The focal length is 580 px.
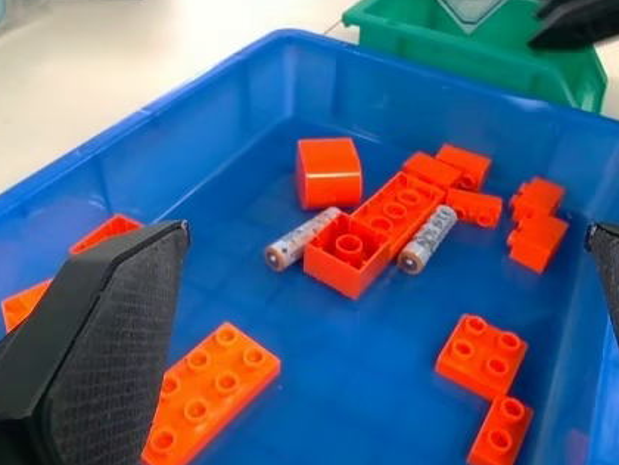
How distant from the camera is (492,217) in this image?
0.302 meters

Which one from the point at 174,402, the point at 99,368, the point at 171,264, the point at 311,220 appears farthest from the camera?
the point at 311,220

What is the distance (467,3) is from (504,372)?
0.299 meters

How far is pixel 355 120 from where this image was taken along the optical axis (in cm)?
36.2

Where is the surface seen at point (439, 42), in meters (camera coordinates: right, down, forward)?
(0.076, -0.111, 0.331)

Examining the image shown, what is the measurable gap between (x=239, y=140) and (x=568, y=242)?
0.190m

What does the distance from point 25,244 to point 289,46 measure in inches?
7.82

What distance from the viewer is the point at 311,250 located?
263 millimetres

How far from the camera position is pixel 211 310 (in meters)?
0.254

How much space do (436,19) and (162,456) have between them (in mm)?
363

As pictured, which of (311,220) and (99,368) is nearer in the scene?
(99,368)

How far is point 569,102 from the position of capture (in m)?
0.317

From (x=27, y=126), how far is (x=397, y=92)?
23.2 cm

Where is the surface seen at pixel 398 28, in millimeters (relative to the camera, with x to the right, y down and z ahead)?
(53, -121, 339)

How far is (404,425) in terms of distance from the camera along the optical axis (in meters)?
0.219

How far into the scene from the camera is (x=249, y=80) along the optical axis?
33.2cm

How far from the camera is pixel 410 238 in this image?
0.288 m

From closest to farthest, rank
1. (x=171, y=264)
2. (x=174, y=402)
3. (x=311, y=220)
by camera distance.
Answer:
(x=171, y=264) < (x=174, y=402) < (x=311, y=220)

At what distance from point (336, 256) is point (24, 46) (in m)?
0.347

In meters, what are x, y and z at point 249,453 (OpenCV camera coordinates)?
(-0.020, 0.077, 0.207)

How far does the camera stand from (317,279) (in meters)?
0.272

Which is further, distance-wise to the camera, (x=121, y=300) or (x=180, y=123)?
(x=180, y=123)

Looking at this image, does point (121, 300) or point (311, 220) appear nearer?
point (121, 300)
